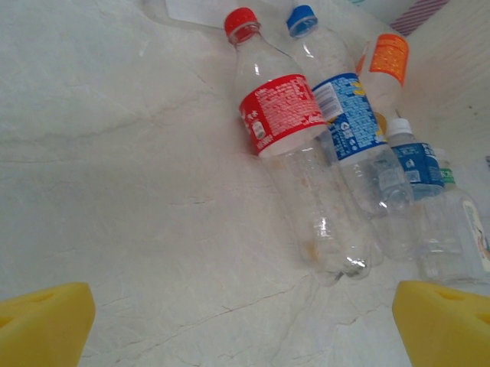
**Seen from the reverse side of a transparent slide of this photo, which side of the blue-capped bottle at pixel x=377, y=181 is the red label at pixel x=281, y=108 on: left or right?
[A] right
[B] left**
[A] right

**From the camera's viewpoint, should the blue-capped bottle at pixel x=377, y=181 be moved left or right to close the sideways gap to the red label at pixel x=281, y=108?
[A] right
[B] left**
[B] left

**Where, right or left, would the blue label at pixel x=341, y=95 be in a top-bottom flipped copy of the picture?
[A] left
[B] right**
[B] right

